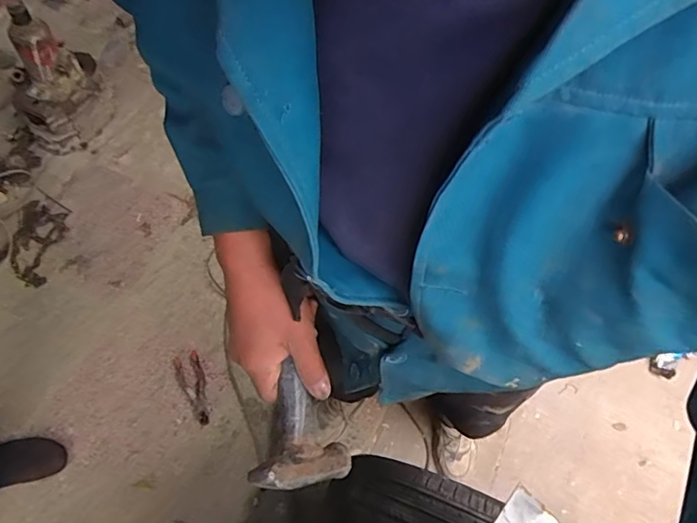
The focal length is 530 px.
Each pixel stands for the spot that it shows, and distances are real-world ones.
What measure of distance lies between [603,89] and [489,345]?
150mm

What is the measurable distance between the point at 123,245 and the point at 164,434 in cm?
58.9

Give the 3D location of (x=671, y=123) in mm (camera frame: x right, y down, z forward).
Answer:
(112, -48, 182)

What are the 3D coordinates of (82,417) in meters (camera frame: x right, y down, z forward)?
(-0.676, 0.397, 1.336)

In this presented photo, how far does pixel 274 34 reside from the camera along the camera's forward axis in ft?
0.613

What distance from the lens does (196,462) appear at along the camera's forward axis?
128.1 cm

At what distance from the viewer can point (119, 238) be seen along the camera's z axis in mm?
1584

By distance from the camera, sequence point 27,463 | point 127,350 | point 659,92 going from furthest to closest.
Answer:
1. point 127,350
2. point 27,463
3. point 659,92

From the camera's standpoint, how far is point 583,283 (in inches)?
9.38

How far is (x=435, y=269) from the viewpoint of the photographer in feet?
0.875

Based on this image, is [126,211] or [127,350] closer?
[127,350]

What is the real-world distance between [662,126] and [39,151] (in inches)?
74.01

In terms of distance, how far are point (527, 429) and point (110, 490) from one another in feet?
3.517

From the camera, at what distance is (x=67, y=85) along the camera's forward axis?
155.0cm

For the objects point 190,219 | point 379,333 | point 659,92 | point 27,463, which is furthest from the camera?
point 190,219

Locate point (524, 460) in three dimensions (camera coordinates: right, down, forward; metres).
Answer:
(0.461, 0.519, 1.374)

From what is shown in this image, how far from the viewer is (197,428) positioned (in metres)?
1.322

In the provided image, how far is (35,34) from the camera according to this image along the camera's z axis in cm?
144.3

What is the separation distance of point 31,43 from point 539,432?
5.716ft

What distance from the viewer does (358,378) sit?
1.688ft

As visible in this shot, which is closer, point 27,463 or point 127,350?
point 27,463

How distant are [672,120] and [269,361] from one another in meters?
0.374

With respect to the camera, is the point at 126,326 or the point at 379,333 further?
the point at 126,326
